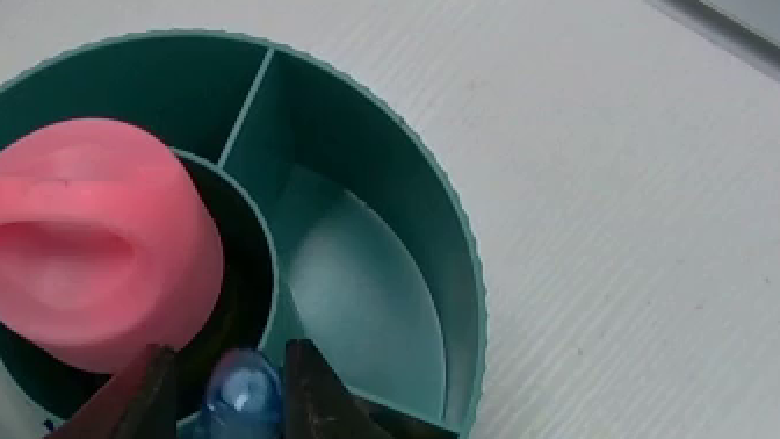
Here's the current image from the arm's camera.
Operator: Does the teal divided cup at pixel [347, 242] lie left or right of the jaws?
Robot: right
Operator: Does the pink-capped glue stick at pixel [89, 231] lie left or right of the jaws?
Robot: left
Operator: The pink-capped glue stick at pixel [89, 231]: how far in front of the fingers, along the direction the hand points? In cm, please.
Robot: 1.7 centimetres
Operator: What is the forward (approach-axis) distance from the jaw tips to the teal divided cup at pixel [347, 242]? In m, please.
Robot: 0.102 metres
